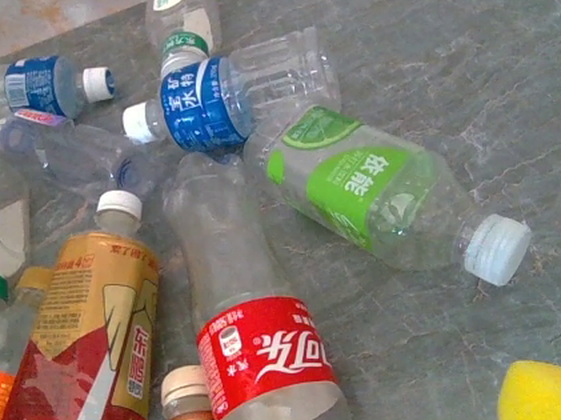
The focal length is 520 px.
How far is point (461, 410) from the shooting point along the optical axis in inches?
10.15

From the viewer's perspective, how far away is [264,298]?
0.26m

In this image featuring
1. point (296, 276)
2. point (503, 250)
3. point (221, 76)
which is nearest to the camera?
point (503, 250)

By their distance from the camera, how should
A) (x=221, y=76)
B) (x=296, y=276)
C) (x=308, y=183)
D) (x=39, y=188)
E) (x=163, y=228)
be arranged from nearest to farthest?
(x=308, y=183) < (x=296, y=276) < (x=221, y=76) < (x=163, y=228) < (x=39, y=188)

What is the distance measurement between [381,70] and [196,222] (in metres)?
0.18

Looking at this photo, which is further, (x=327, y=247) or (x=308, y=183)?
(x=327, y=247)

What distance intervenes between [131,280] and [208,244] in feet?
0.17

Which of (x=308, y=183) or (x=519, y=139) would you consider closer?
(x=308, y=183)

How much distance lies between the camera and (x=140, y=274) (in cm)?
31.0

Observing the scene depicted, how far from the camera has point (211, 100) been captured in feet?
1.15

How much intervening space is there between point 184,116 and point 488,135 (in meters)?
0.20

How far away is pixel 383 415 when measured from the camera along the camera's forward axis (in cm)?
26.7

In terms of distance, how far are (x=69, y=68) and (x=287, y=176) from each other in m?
0.28

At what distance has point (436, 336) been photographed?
279 mm

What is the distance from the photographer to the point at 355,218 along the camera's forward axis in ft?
0.91

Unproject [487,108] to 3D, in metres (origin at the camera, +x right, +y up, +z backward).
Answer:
(0.132, 0.066, -0.344)

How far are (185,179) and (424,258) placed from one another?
0.17 metres

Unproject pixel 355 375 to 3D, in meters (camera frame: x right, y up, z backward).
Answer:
(0.039, -0.087, -0.281)

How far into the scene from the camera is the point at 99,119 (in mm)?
474

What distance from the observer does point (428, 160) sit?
0.27 metres

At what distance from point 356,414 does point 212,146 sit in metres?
0.20

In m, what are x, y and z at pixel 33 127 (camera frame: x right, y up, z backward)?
(-0.199, 0.067, -0.402)

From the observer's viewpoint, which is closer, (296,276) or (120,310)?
(120,310)
